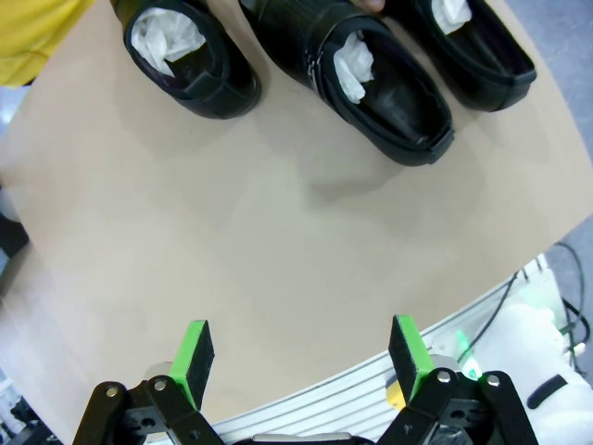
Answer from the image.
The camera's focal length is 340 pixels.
depth of the point at (420, 150): 24.1 cm
the point at (334, 149) depth estimate: 33.0 cm
the point at (420, 150) ↔ the point at (62, 42) distance: 48.8 cm
the point at (375, 303) depth (from camera): 36.4 cm
the point at (387, 218) depth estimate: 33.9 cm
